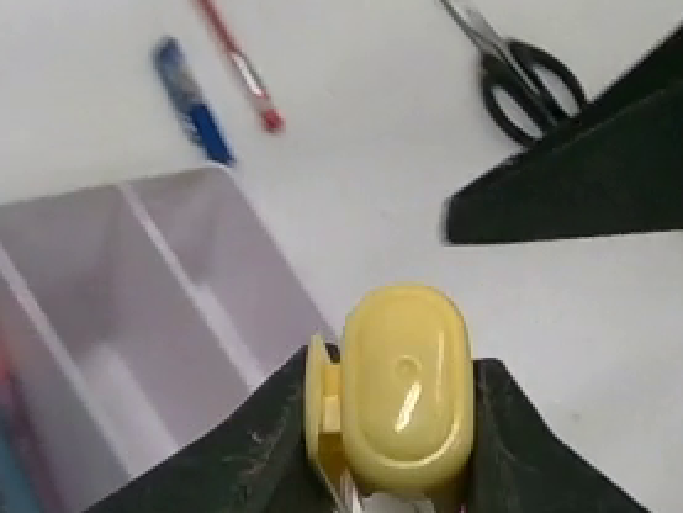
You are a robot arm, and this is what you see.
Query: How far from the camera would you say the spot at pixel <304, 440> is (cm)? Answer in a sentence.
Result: Along the camera's viewing axis, the spot at pixel <304, 440> is 11 cm out.
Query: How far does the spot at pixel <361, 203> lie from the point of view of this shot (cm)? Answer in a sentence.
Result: The distance between the lens and the spot at pixel <361, 203> is 45 cm.
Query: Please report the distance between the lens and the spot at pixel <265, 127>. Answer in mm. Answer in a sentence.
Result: The camera is separated from the spot at pixel <265, 127> by 444 mm.
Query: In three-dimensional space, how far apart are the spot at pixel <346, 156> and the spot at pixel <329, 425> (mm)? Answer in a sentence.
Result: Taking depth into account, the spot at pixel <346, 156> and the spot at pixel <329, 425> are 361 mm apart.
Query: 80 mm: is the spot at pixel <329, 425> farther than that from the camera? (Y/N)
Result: Y
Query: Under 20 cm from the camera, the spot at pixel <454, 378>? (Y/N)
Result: Y
